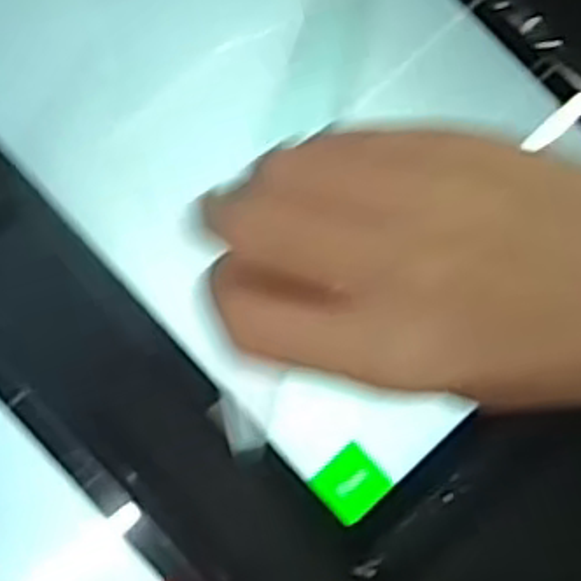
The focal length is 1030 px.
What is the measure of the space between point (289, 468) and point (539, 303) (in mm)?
145

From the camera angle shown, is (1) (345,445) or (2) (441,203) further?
(1) (345,445)

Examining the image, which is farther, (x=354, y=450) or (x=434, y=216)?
(x=354, y=450)

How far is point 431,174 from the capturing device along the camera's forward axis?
214 millimetres

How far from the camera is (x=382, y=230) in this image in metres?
0.21

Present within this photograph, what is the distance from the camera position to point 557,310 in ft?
0.68

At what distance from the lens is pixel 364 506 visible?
32.8 cm

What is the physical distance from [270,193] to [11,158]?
14.8 centimetres

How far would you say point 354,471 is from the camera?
33.0 cm

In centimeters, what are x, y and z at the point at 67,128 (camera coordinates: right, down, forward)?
(-7.5, -5.4, 34.4)

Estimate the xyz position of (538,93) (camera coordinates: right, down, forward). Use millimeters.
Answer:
(84, -67, 346)

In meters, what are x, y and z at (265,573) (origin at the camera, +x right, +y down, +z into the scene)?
(-0.008, 0.089, 0.327)

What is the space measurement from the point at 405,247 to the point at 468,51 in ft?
0.53

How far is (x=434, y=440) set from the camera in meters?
0.33

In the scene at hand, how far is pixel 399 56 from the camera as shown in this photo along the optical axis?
1.115 feet

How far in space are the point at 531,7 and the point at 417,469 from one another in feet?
0.54

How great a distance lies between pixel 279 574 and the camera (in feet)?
1.07

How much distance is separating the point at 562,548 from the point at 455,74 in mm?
176

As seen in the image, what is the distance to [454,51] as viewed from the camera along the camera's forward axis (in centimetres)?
34.5

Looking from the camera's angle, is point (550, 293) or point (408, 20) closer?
point (550, 293)

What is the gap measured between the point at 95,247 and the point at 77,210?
1.4 centimetres
